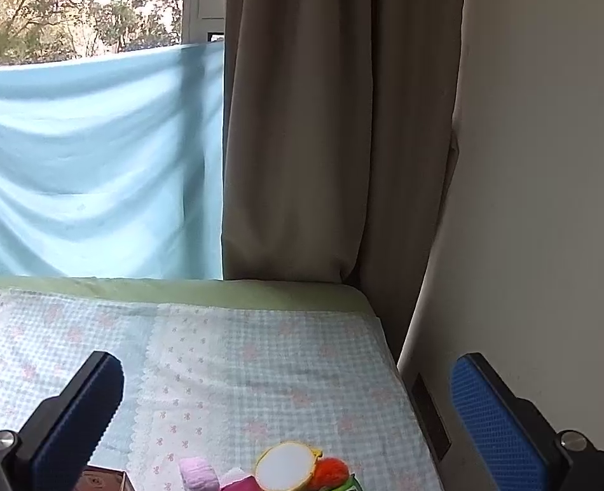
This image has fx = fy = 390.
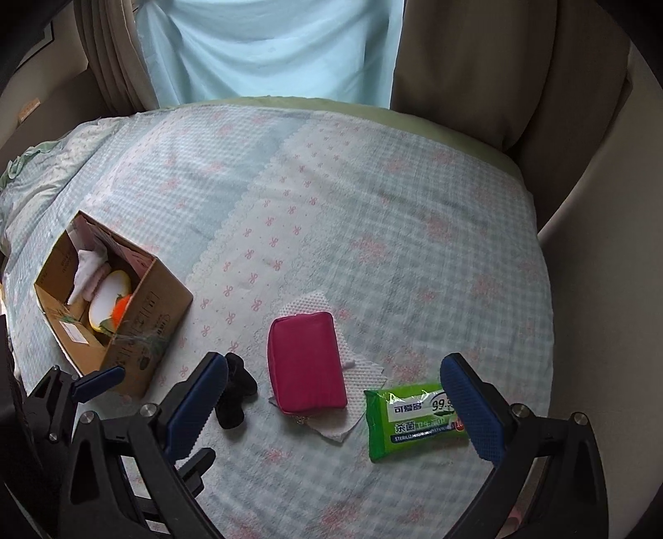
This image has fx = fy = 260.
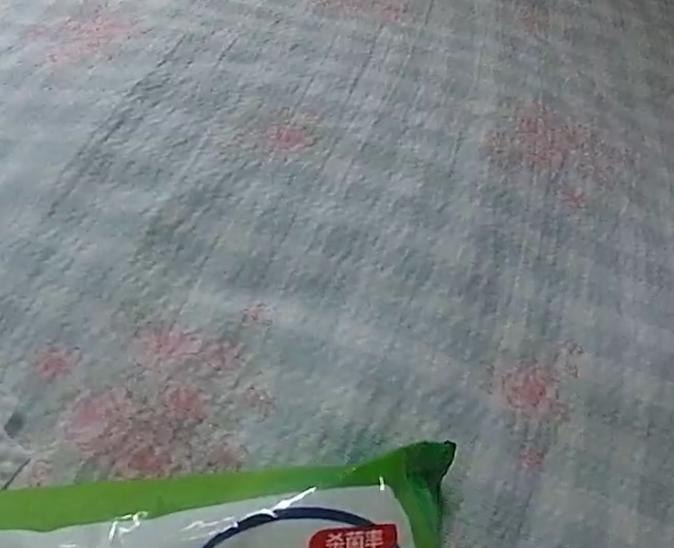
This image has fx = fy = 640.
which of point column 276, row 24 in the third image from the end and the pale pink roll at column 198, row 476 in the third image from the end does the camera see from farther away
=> That's point column 276, row 24 in the third image from the end.
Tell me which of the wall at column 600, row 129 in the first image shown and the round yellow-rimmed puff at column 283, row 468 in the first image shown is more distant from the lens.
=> My answer is the round yellow-rimmed puff.
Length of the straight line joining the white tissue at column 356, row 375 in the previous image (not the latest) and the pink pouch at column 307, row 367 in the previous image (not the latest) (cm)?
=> 6.4 cm
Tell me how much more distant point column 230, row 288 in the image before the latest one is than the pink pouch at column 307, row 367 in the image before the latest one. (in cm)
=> About 8.9 cm further away.
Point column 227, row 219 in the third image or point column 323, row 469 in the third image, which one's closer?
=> It looks like point column 323, row 469 in the third image is nearer.
